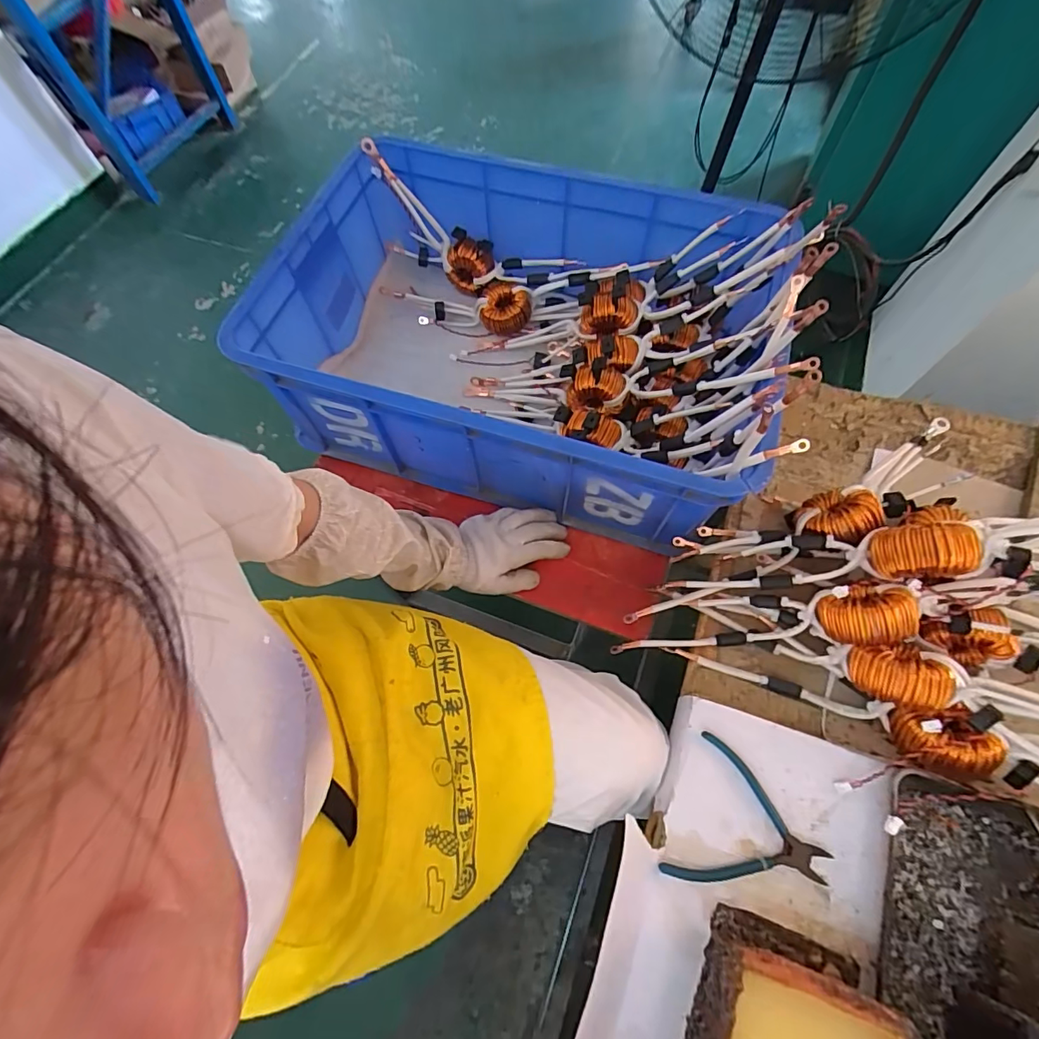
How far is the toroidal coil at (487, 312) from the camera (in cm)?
78.4
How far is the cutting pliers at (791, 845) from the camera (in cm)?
45.1
